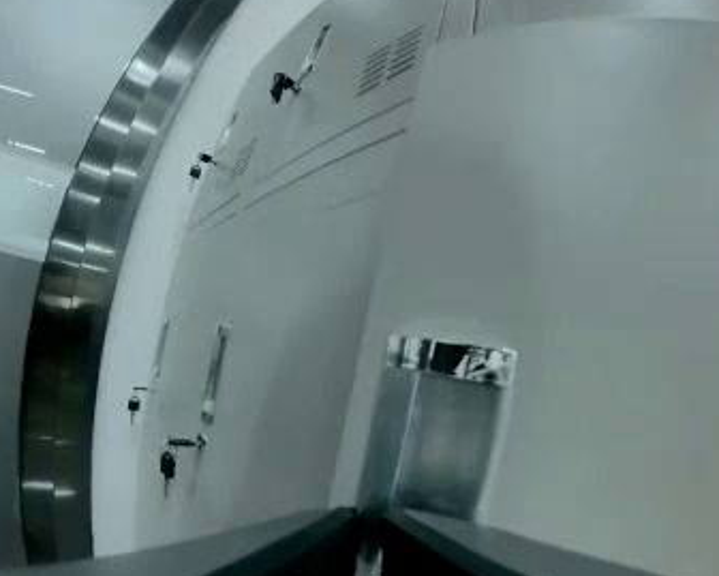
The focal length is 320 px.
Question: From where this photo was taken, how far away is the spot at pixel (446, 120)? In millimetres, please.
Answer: Roughly 187 mm from the viewpoint.

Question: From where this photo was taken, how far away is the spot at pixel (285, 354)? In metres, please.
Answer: Roughly 0.232 m.

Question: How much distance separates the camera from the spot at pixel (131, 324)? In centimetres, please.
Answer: Approximately 55.6 cm.

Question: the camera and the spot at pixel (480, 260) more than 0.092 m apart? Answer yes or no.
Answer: yes

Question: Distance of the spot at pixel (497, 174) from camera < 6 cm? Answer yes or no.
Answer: no

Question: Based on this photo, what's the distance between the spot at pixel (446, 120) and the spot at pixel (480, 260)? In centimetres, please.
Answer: I'd say 9.9 cm.

